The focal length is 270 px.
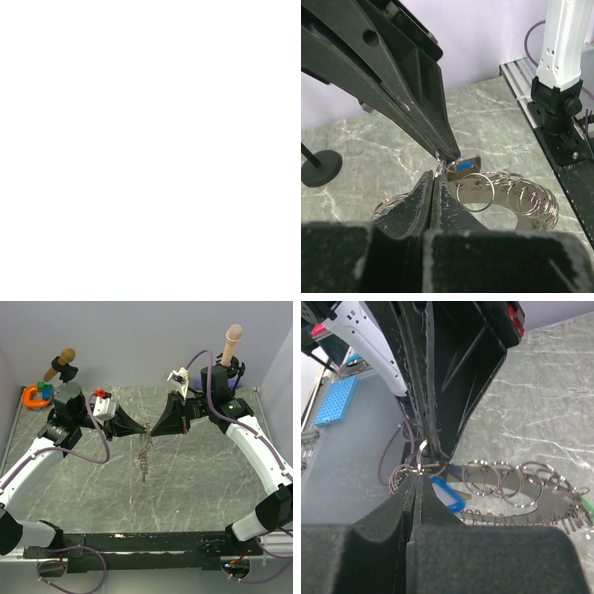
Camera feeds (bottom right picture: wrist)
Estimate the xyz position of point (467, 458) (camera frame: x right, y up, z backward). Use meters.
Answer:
(0.042, -0.023, -0.581)

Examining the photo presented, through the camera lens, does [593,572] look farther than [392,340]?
Yes

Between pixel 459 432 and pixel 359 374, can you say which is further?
pixel 359 374

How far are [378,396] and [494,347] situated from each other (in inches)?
28.81

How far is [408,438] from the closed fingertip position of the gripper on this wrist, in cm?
54.0

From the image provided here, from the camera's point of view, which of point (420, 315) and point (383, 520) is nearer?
point (383, 520)

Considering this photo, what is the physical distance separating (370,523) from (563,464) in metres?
0.47

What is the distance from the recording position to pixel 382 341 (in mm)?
475

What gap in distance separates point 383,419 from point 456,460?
0.30 meters

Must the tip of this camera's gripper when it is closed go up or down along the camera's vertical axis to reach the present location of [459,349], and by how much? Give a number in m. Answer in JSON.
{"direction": "up", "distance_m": 0.074}

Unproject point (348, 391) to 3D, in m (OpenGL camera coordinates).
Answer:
(-0.351, 0.199, -0.910)

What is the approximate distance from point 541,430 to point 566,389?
0.345 feet

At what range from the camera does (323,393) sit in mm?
2802

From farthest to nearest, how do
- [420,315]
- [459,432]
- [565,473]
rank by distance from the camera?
[565,473]
[459,432]
[420,315]

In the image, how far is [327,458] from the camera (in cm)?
79.5

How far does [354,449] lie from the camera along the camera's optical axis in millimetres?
759

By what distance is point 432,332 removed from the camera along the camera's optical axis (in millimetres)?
129

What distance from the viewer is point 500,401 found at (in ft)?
2.04

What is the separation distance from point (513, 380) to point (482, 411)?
0.342ft

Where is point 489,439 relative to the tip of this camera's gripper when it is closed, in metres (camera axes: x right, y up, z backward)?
(0.107, 0.034, -0.431)

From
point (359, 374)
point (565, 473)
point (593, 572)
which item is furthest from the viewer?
point (359, 374)

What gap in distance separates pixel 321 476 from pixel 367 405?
26.3cm

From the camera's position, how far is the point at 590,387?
54.3 cm

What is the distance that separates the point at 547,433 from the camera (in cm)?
53.0

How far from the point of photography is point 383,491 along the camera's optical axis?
62.7 centimetres

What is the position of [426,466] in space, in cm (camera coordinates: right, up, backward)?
(-1.2, -1.1, -15.0)

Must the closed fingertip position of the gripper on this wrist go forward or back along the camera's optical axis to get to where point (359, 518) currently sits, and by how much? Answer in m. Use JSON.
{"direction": "forward", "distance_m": 0.469}
